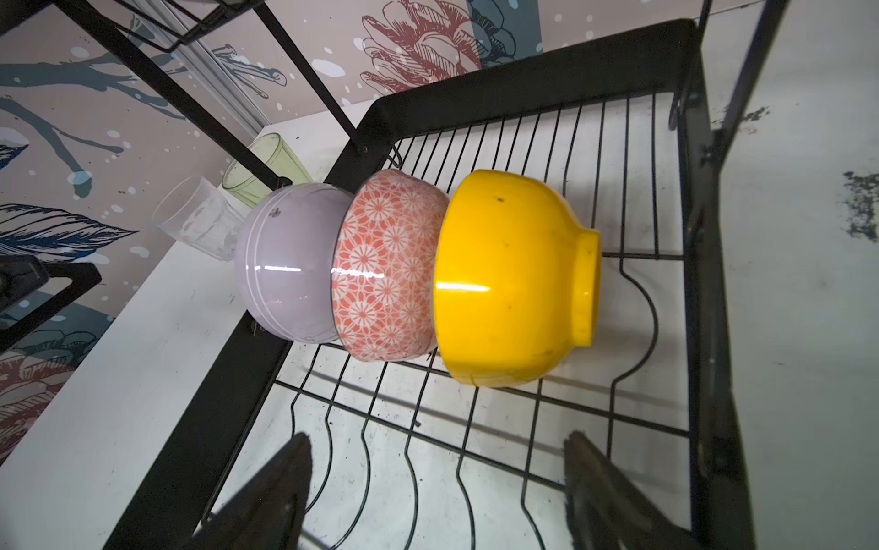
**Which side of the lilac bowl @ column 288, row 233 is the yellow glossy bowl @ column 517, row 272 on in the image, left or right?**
Right.

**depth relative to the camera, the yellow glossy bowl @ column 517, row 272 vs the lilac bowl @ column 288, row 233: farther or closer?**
Closer.

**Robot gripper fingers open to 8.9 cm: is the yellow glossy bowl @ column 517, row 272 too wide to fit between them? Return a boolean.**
False

